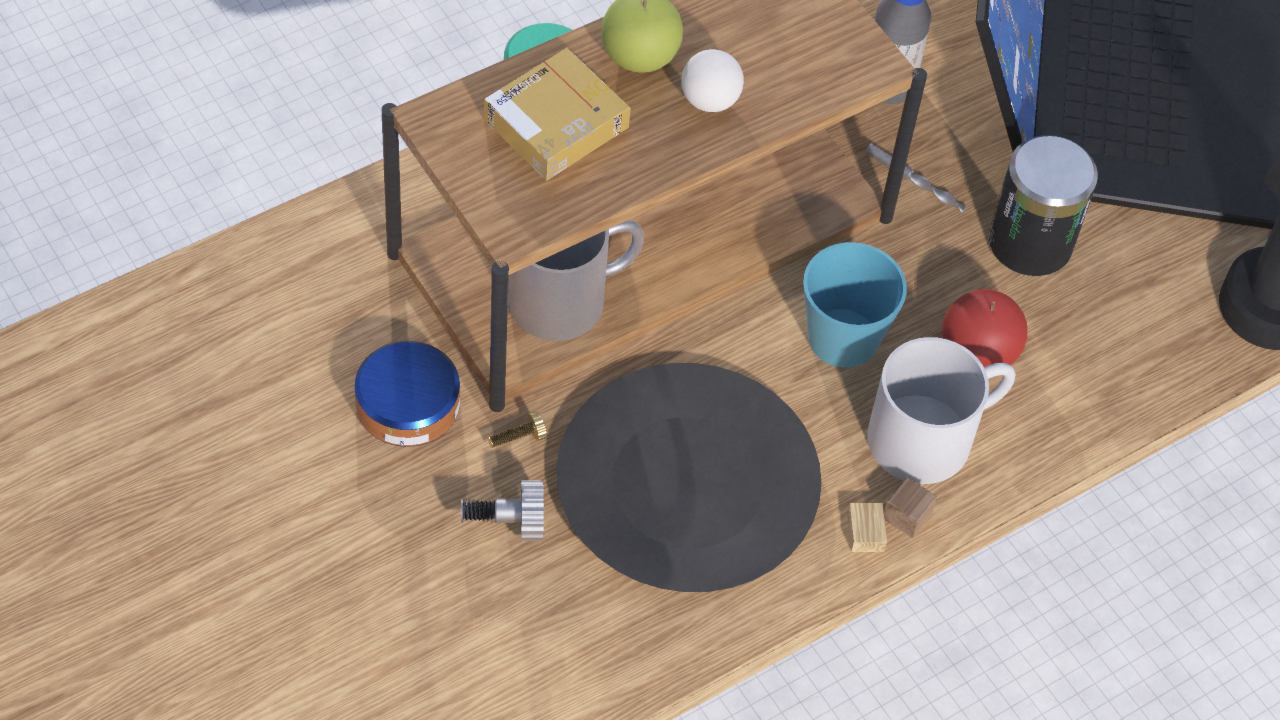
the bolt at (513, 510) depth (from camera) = 2.02 metres.
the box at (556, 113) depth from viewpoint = 1.99 metres.
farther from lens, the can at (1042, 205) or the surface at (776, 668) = The surface at (776, 668).
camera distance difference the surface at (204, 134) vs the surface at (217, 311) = 1.01 metres.
